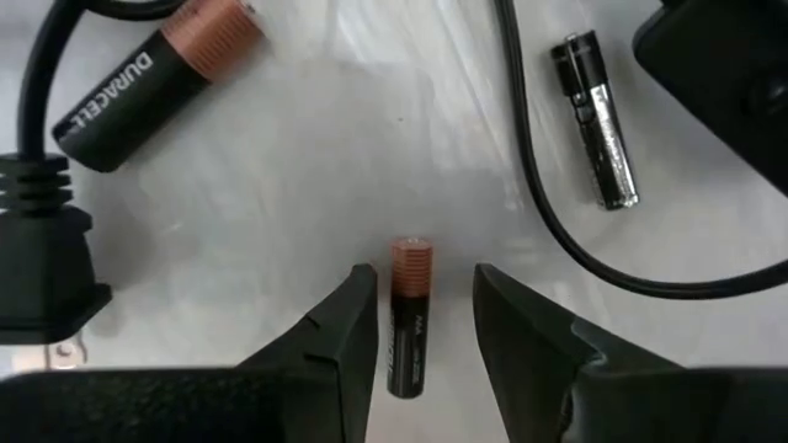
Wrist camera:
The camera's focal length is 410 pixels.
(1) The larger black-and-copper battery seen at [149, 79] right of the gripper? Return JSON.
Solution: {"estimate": false}
